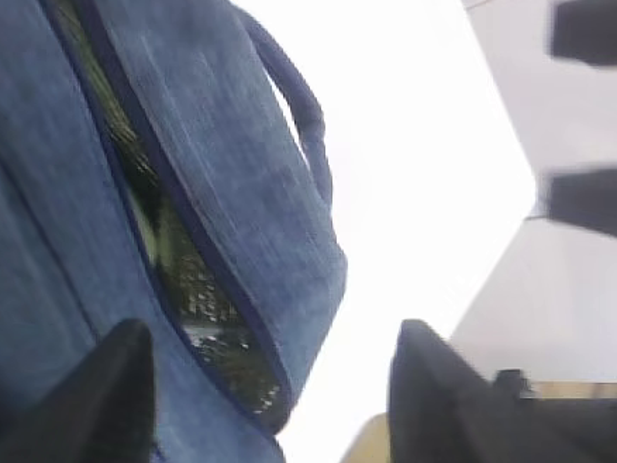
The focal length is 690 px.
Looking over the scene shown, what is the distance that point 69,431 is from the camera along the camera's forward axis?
0.270ft

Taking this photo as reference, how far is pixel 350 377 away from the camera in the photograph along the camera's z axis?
1.781ft

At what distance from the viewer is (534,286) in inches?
38.44

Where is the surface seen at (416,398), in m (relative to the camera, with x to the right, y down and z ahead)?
(0.016, 0.025, 0.106)

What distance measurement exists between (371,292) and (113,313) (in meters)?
0.41

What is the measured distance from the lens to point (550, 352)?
1.02 m

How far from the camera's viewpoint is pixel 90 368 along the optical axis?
0.10 meters

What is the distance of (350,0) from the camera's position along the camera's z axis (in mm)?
588

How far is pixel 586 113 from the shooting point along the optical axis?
75.1cm

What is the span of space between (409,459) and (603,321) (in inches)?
36.59

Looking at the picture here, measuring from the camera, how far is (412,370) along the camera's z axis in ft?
0.35

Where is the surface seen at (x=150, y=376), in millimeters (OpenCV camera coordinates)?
(-26, 24, 113)

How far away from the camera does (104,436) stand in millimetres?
89

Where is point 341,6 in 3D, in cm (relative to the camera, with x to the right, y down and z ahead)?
(2.8, -19.0, 57.7)
